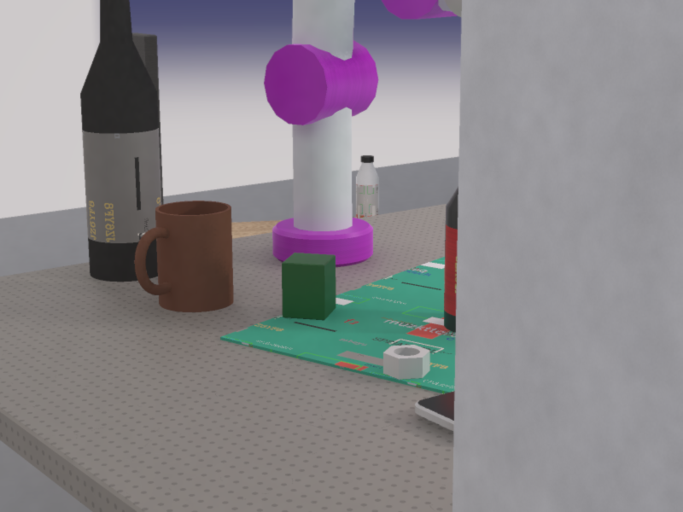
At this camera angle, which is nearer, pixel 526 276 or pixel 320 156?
pixel 526 276

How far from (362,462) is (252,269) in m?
0.518

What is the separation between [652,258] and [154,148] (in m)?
0.839

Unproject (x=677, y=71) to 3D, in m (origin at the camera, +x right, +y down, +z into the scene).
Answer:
(0.121, -0.067, 0.451)

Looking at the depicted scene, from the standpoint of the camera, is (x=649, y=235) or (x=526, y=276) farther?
(x=526, y=276)

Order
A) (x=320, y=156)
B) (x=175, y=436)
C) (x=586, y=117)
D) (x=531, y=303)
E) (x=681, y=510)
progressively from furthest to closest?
(x=320, y=156) > (x=175, y=436) > (x=531, y=303) > (x=586, y=117) > (x=681, y=510)

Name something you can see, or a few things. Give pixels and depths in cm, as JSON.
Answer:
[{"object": "mug", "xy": [189, 256], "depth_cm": 113.6}, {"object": "block", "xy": [308, 286], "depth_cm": 110.9}, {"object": "nut", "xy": [406, 362], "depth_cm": 95.7}]

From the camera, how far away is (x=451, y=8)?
1261 millimetres

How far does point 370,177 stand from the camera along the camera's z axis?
2853 millimetres

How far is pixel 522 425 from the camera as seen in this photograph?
59.0cm

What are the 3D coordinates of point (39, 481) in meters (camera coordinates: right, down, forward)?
(-0.666, 0.498, 2.752)

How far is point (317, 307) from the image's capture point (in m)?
1.112

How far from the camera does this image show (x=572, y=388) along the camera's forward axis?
542 millimetres

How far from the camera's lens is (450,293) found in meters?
1.074

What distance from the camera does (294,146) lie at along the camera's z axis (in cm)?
131.7

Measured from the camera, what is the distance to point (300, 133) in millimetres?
1303

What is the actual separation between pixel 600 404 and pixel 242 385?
474 millimetres

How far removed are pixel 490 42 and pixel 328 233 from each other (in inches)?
28.76
